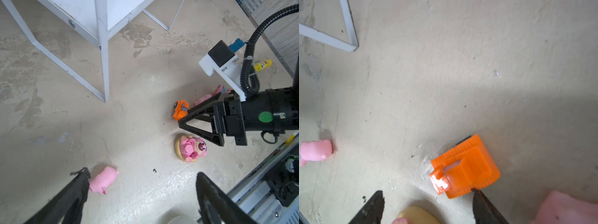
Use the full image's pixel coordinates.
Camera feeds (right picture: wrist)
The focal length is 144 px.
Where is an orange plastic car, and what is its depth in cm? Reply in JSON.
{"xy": [466, 167], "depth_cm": 8.8}
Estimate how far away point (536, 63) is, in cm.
8.7
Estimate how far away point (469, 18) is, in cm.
10.6
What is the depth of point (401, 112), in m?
0.142
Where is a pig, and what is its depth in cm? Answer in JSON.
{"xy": [315, 151], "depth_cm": 18.7}
